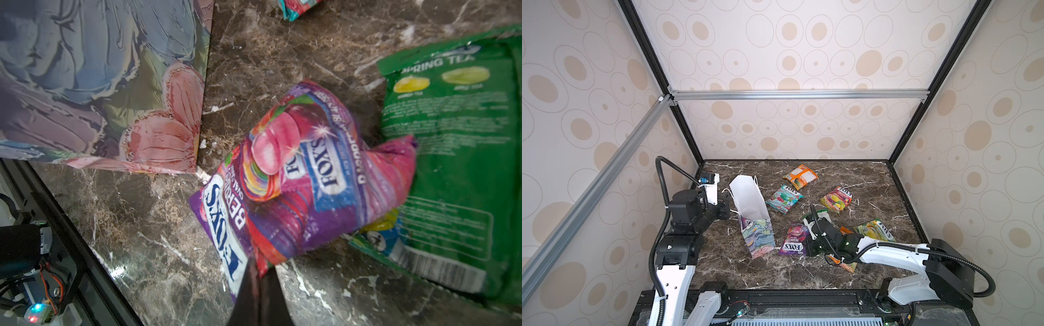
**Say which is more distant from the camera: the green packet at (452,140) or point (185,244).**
point (185,244)

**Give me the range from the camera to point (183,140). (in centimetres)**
17.7

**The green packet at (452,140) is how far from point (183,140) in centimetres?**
19.4

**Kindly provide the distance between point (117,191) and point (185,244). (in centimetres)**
13.1

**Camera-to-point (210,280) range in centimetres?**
17.4

